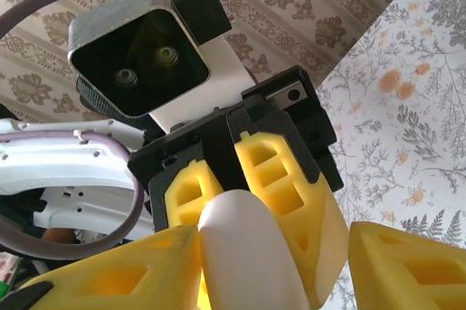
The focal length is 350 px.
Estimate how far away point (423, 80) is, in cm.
49.2
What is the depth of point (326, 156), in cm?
17.9
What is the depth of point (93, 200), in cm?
42.6
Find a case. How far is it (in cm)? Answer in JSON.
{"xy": [247, 258], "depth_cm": 8.3}
